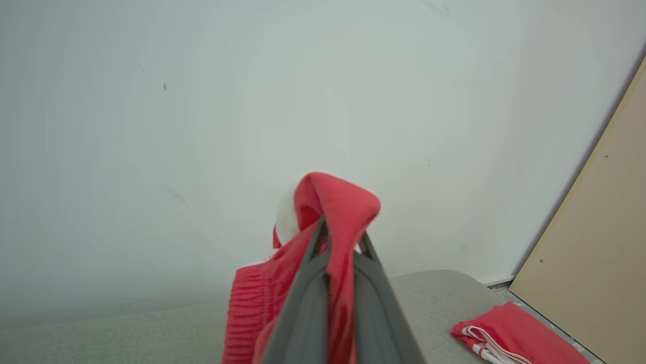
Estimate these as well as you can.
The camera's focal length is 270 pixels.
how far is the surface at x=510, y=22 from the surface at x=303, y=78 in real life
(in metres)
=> 0.516 metres.
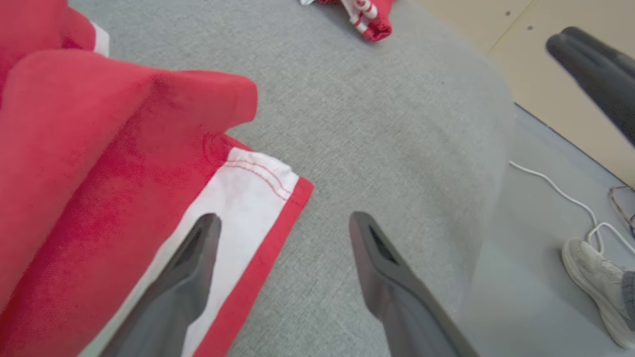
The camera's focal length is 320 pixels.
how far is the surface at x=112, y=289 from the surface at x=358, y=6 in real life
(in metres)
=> 0.275 metres.
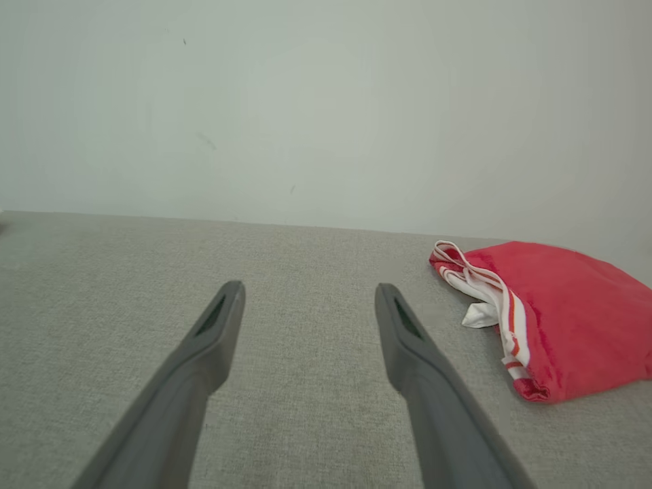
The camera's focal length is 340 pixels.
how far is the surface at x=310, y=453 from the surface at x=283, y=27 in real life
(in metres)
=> 0.576 metres.
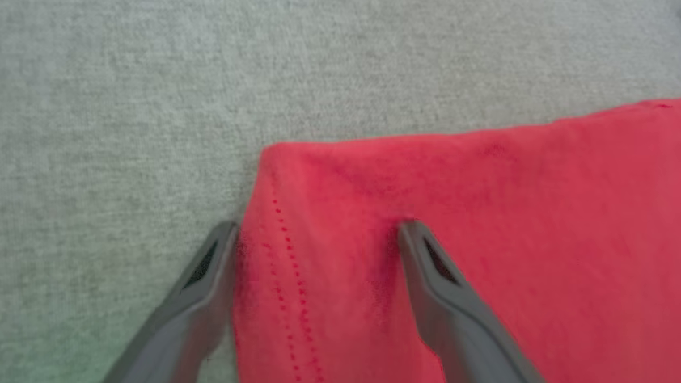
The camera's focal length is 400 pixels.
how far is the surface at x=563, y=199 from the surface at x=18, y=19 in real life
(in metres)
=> 0.165 metres.
